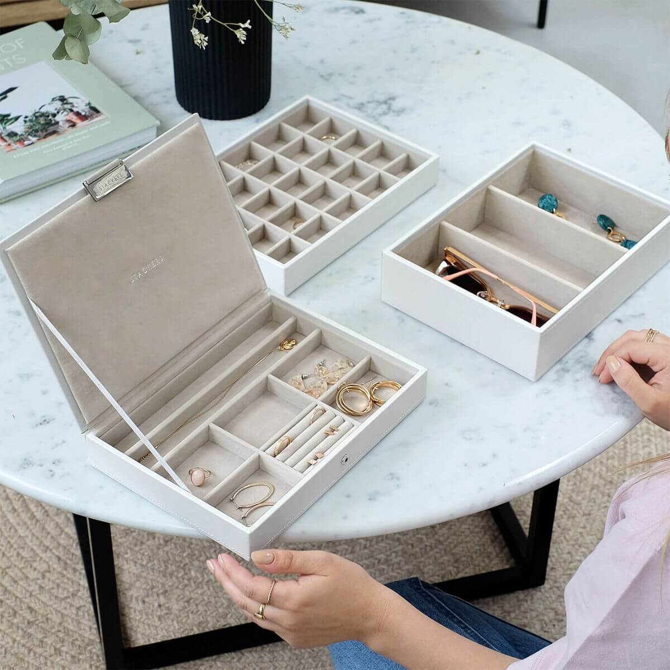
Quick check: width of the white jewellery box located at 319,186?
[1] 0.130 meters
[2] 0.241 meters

2

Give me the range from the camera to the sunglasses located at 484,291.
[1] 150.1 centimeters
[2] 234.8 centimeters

1

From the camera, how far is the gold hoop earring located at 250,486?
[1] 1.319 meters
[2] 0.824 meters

1

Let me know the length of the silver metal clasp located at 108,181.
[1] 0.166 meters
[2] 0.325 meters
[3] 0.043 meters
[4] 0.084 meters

3

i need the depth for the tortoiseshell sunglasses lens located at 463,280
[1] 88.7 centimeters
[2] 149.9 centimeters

2

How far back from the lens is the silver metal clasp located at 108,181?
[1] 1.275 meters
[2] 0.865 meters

1

